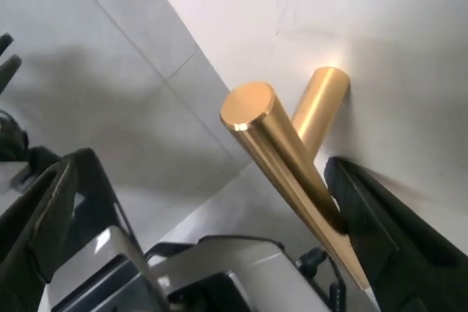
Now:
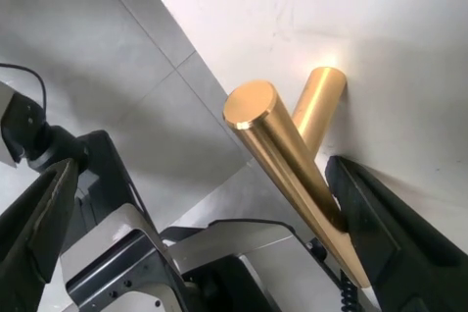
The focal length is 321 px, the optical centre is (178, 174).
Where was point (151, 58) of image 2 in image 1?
[140, 71]
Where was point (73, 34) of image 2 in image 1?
[60, 47]
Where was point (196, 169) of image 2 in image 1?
[186, 181]
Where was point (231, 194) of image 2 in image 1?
[222, 206]
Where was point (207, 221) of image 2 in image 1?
[197, 236]
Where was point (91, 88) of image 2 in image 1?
[79, 101]
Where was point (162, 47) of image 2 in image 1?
[151, 61]
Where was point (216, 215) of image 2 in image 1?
[207, 229]
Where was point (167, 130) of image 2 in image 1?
[157, 143]
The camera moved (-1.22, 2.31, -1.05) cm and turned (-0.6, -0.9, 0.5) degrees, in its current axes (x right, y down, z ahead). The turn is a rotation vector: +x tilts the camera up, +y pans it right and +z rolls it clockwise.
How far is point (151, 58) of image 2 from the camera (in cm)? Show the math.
Same point in image 1: (140, 71)
Lens distortion: small
With the camera's turn undone = (140, 71) rotated by (0.6, 0.9, -0.5) degrees = (144, 68)
Shift in y = 68 − 58 = 10 px
Pixels from centre = 68 − 174 = -106 px
Depth = (focal length × move down − pixels from centre × move ahead) / shift = (321 × 2.31 − (-106) × (-1.05)) / 10 = (741.51 − 111.3) / 10 = 630.21 / 10 = 63.0 cm
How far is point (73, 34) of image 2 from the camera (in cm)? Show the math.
Same point in image 1: (60, 47)
Lens distortion: small
With the camera's turn undone = (60, 47) rotated by (0.6, 0.9, -0.5) degrees = (64, 45)
Shift in y = 45 − 34 = 11 px
Pixels from centre = 45 − 174 = -129 px
Depth = (focal length × move down − pixels from centre × move ahead) / shift = (321 × 2.31 − (-129) × (-1.05)) / 11 = (741.51 − 135.45) / 11 = 606.06 / 11 = 55.1 cm
